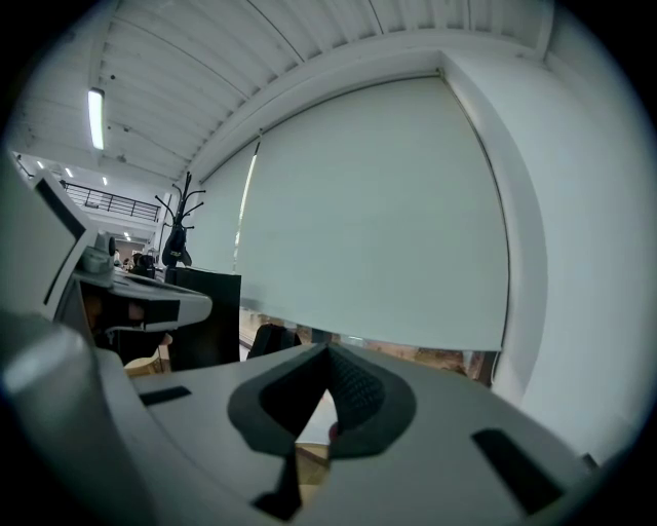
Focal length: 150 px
Looking through the camera, the surface at (x=294, y=190) is about 972 millimetres away.
The distance from the camera to the surface at (x=232, y=287) is 747 millimetres.
Between the surface at (x=233, y=199) and the surface at (x=241, y=265), the greater distance from the camera belongs to the surface at (x=233, y=199).
Along the camera's viewing axis, the surface at (x=439, y=340) is 537 millimetres out.
Depth comparison of the surface at (x=245, y=340) and the surface at (x=463, y=213): the farther is the surface at (x=245, y=340).
